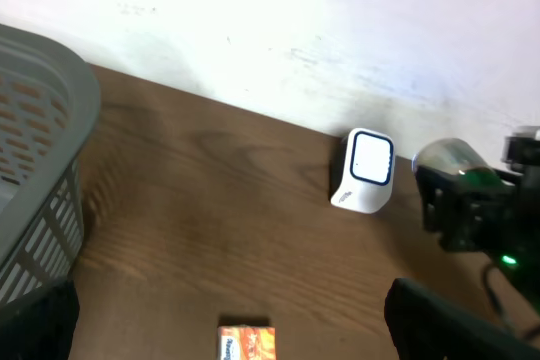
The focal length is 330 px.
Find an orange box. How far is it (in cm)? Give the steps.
Position in the image: (248, 343)
Edge pixels: (219, 343), (274, 343)
Size in pixels = 274 - 219 = 55 px
Real size ≈ 7.1 cm
Distance = focal length * real size / size in pixels = 330 * 7.1 / 55 = 42.6 cm
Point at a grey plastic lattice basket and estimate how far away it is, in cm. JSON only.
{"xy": [3, 93], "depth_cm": 28.9}
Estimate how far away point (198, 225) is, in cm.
49.8
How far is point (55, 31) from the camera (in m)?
0.569
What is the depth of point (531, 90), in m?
0.489
